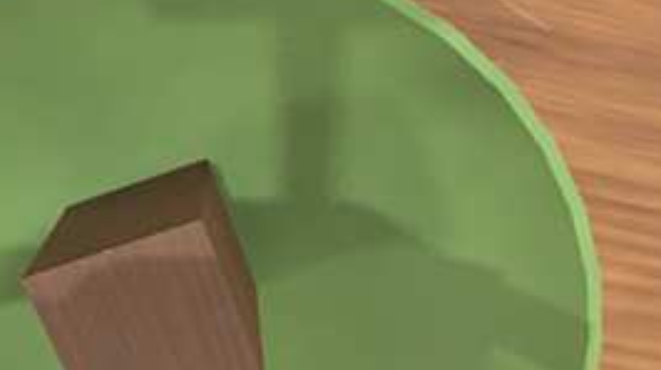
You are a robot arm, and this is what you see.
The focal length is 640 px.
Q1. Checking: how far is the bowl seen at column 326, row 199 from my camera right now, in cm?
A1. 19.4 cm

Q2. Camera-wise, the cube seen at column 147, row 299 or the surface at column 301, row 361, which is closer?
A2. the cube seen at column 147, row 299

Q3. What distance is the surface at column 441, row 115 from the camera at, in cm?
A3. 16.3 cm

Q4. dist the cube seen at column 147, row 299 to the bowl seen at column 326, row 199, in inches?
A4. 2.6 in

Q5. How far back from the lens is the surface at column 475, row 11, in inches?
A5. 7.3 in

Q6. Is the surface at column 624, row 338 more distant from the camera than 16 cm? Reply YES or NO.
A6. YES

